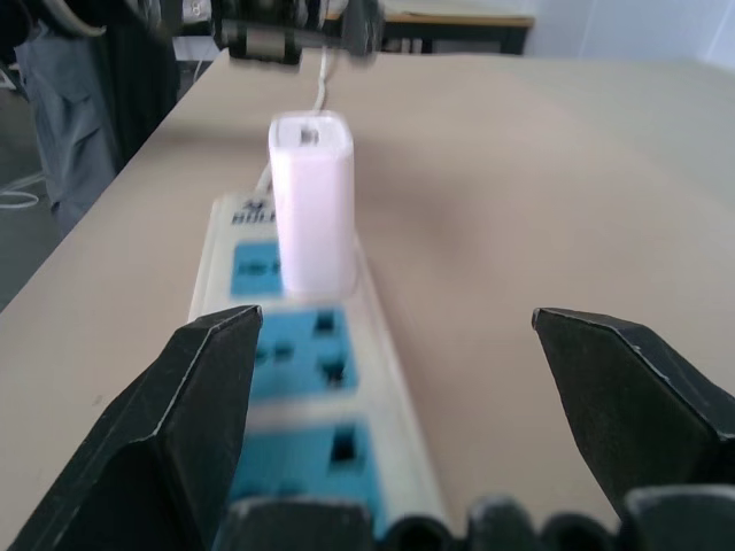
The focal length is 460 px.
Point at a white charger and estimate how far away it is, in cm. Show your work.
Position in the image: (312, 171)
Opposite edges: (276, 205), (353, 203)
Span in the image = √((353 - 276)² + (205 - 203)²) = 77 px
True span ≈ 2.4 cm
Depth = focal length · true span / span in the image = 460 · 2.4 / 77 = 14.3 cm
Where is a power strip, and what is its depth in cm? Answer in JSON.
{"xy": [333, 431], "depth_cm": 11.5}
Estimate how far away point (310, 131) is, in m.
0.144
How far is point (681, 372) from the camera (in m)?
0.067
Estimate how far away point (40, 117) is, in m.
0.861
